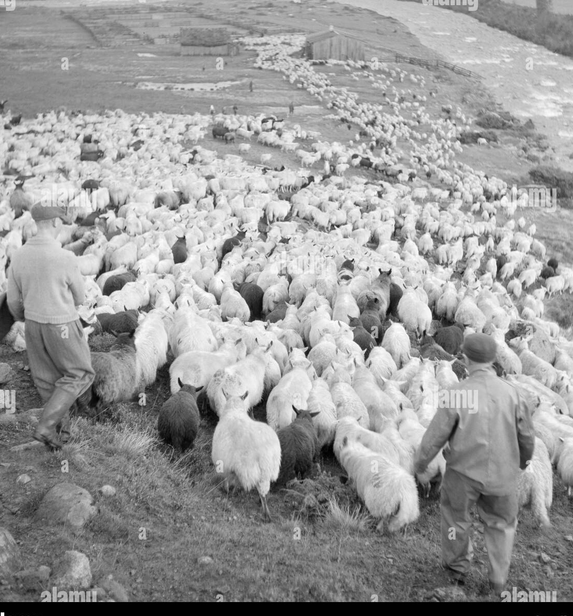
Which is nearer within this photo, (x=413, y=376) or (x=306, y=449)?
(x=306, y=449)

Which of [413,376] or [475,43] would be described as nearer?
[413,376]

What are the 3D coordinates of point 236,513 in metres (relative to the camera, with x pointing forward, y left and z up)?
(5.51, 0.41, -1.69)

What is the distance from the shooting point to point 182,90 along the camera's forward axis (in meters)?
28.9

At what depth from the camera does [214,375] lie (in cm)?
699

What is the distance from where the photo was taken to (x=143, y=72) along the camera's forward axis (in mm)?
31599

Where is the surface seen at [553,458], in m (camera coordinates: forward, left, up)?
(6.92, -2.78, -1.57)

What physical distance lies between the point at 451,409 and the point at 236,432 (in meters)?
2.19

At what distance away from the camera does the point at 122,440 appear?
19.1ft

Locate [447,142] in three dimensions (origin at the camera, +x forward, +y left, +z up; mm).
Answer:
(26562, -6535, 6713)

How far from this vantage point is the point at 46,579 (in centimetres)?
399

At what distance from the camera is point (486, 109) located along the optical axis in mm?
33378

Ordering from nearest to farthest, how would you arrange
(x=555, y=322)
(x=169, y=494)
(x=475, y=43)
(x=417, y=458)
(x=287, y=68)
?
(x=417, y=458)
(x=169, y=494)
(x=555, y=322)
(x=287, y=68)
(x=475, y=43)

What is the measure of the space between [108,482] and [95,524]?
1.83 ft

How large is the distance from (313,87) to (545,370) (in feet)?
77.1

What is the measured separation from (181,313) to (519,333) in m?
5.48

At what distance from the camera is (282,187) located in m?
17.0

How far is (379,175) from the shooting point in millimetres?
20565

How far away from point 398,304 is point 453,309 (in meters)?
1.14

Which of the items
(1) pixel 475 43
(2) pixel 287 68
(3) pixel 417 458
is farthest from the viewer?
(1) pixel 475 43

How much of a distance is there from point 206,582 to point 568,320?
11.3 meters

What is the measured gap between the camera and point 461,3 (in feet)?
142
